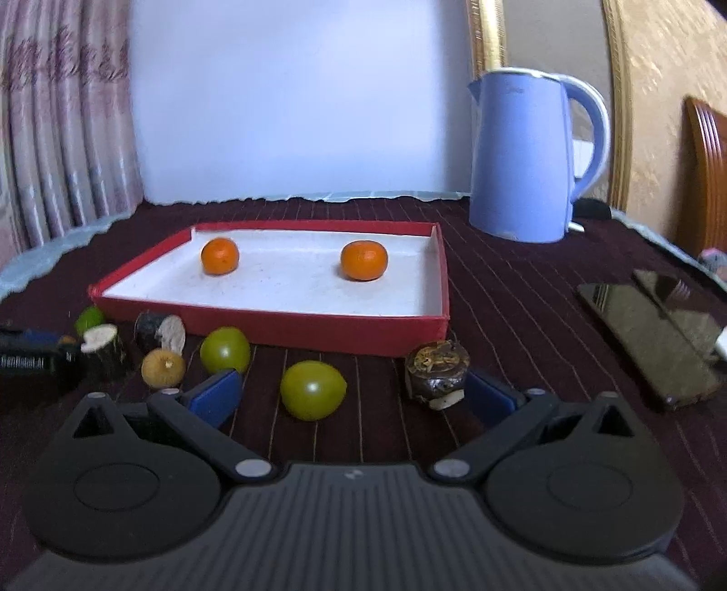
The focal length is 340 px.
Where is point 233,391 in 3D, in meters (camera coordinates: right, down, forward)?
(-0.044, 0.036, 0.113)

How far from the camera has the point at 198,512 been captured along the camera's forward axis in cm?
4.2

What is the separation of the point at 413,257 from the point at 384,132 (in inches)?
24.45

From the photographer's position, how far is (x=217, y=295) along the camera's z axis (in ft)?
1.017

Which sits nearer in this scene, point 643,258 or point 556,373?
point 556,373

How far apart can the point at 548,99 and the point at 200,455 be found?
48.0 cm

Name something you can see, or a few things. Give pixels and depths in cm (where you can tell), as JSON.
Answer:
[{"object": "yellow-green fruit", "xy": [312, 390], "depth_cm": 16.4}, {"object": "blue kettle", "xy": [523, 155], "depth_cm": 37.2}, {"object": "dark phone", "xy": [654, 334]}]

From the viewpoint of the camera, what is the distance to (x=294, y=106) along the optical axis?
869 millimetres

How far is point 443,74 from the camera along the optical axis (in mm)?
729

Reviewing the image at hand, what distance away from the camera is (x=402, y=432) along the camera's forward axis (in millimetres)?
162

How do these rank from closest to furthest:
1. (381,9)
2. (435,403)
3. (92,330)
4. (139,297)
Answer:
1. (435,403)
2. (92,330)
3. (139,297)
4. (381,9)

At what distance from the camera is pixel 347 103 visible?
0.833 meters

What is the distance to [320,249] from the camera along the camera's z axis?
391 mm

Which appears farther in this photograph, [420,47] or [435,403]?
[420,47]

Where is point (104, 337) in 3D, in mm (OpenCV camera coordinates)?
(-180, 34, 194)

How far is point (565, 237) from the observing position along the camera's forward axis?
0.412 m

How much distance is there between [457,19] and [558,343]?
2.842 ft

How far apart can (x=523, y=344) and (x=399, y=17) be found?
89.1cm
